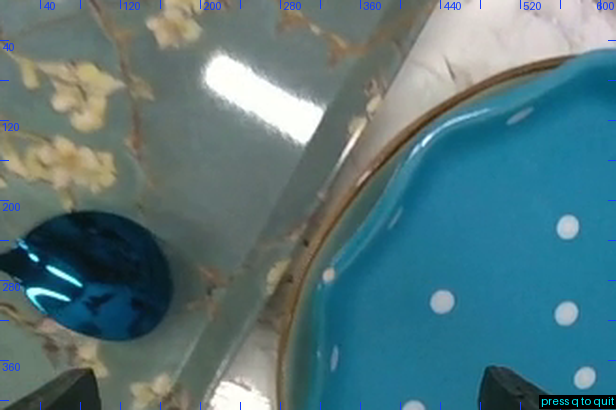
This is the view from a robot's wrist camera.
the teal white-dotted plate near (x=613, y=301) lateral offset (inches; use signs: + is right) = +4
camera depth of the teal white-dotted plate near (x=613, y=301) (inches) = 9
